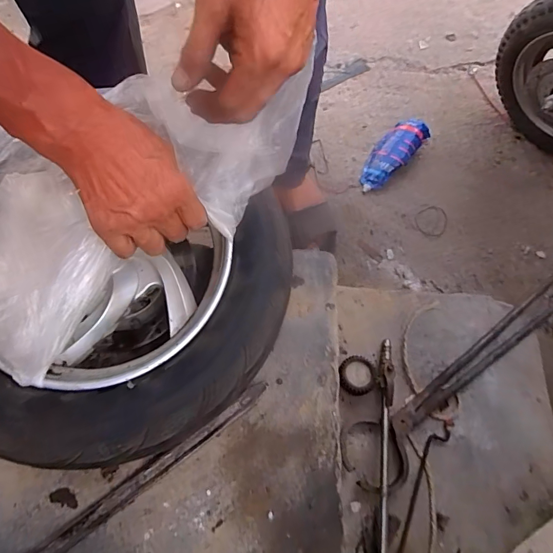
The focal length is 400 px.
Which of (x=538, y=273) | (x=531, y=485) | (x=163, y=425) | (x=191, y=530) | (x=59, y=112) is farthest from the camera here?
(x=538, y=273)

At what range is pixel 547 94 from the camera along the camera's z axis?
0.910 metres

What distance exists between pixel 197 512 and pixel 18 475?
0.594 ft

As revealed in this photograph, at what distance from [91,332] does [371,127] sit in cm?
90.5

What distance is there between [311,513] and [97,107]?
0.412 m

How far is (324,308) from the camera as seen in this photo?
482mm

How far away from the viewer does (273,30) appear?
0.840 feet

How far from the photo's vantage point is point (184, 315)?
402 mm

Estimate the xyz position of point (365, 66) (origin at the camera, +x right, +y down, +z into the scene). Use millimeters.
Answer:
(250, -599, 1126)

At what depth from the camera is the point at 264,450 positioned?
16.71 inches

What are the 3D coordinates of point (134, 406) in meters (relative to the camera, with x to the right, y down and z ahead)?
(-0.121, 0.109, 0.342)

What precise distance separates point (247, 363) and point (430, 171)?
0.838 m

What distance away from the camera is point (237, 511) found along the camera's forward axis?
1.325ft

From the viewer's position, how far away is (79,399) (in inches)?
13.60

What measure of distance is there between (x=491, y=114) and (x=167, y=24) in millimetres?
950

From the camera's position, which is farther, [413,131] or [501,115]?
[501,115]

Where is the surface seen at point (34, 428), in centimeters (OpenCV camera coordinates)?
(-20.6, 12.8, 33.8)

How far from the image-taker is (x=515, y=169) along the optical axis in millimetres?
1062

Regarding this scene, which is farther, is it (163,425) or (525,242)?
(525,242)

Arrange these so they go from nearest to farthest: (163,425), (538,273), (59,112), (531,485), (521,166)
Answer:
(59,112)
(163,425)
(531,485)
(538,273)
(521,166)

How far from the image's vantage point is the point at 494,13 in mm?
1214

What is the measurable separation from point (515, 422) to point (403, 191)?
57.8 centimetres
